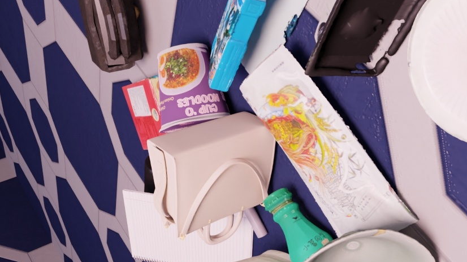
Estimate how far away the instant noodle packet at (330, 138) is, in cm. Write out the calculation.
Endpoints: (267, 57), (397, 230)
Actual size: about 28.2 cm
Size in pixels = sqrt((397 - 267)^2 + (230 - 57)^2) = 216 px
Focal length: about 520 px
Distance from the camera = focal length * actual size / size in pixels = 520 * 28.2 / 216 = 67.9 cm
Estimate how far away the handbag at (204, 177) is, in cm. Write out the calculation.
Endpoints: (217, 118), (217, 244)
Actual size: about 19.1 cm
Size in pixels = 244 - 118 = 126 px
Distance from the camera = focal length * actual size / size in pixels = 520 * 19.1 / 126 = 78.8 cm
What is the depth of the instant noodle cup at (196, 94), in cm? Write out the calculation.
Endpoints: (173, 46), (195, 124)
Actual size: about 12.9 cm
Size in pixels = sqrt((195 - 173)^2 + (124 - 46)^2) = 81 px
Distance from the camera = focal length * actual size / size in pixels = 520 * 12.9 / 81 = 82.8 cm
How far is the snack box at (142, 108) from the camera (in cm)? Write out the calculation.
Endpoints: (125, 85), (147, 149)
Actual size: about 13.8 cm
Size in pixels = sqrt((147 - 125)^2 + (149 - 85)^2) = 68 px
Distance from the camera = focal length * actual size / size in pixels = 520 * 13.8 / 68 = 105.5 cm
